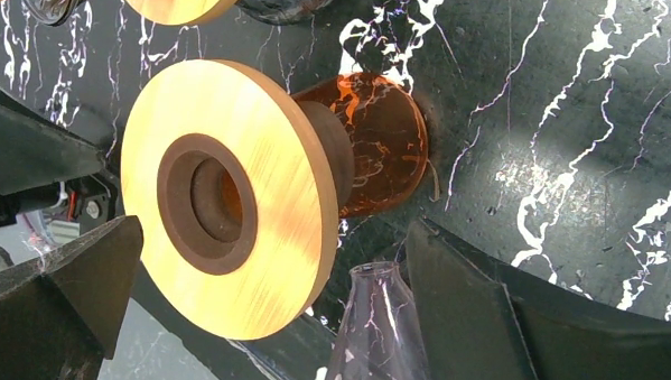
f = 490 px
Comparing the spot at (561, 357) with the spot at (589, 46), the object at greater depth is the spot at (589, 46).
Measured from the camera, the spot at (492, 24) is 0.260 meters away.
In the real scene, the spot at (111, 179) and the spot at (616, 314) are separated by 0.490 meters, point to point.
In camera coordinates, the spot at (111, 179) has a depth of 0.484 meters.
